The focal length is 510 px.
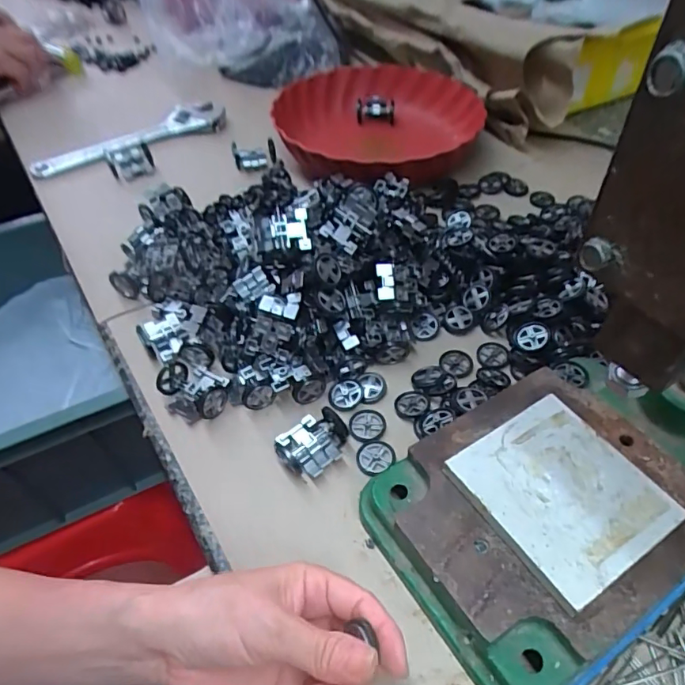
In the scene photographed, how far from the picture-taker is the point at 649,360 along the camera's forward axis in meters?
0.183

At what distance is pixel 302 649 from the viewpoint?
0.215 metres

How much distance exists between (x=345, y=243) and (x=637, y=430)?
26.3 centimetres

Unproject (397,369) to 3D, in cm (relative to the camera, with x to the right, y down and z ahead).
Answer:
(4.7, 2.4, 41.3)

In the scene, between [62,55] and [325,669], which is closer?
[325,669]

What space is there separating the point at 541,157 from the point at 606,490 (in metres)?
0.485

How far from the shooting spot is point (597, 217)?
172mm

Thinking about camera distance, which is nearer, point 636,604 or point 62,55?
point 636,604

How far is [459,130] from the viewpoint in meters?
0.668

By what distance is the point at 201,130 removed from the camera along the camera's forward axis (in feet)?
2.312

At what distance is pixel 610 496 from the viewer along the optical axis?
0.891 ft

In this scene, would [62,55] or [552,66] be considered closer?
[552,66]

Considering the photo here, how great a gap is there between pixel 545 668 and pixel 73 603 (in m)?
0.246

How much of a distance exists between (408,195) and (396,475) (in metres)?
0.318

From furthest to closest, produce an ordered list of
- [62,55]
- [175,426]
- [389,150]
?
[62,55] → [389,150] → [175,426]

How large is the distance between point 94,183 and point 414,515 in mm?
544

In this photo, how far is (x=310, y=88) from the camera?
0.672m

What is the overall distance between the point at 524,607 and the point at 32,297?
750 millimetres

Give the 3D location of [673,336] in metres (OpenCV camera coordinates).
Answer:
(0.114, -0.002, 0.167)

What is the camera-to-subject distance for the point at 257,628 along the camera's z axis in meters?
0.219

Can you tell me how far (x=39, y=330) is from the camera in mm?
760

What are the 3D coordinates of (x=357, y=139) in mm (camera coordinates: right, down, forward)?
(25, -261, 710)

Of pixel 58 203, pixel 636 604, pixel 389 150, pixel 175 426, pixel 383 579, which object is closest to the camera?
pixel 636 604
